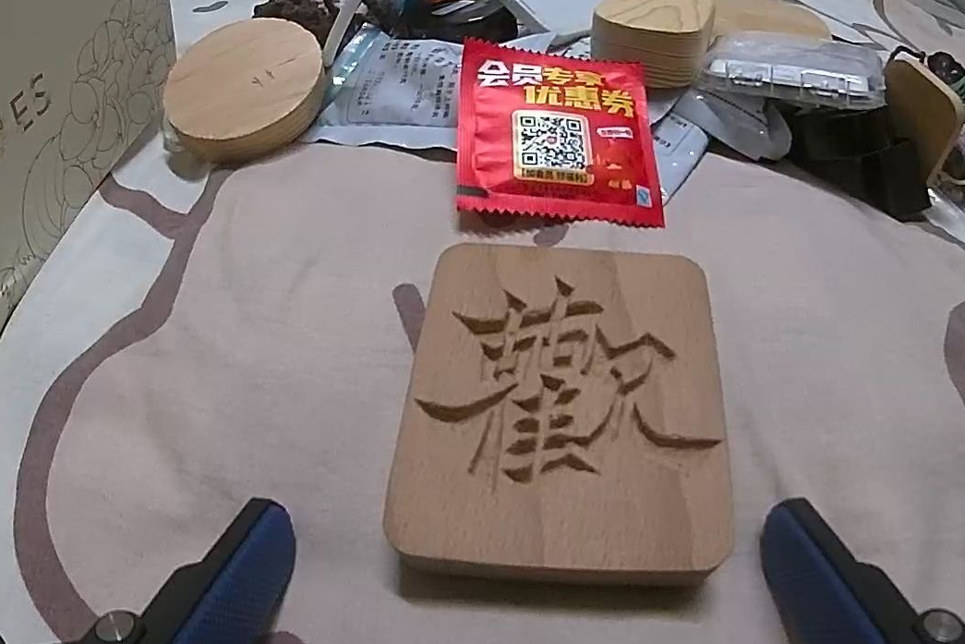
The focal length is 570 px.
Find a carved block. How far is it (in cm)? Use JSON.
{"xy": [562, 415], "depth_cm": 10.6}
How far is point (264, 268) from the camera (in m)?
0.147
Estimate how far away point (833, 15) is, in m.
0.345
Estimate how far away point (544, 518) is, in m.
0.095
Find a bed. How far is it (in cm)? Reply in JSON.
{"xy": [308, 285], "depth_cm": 14.3}
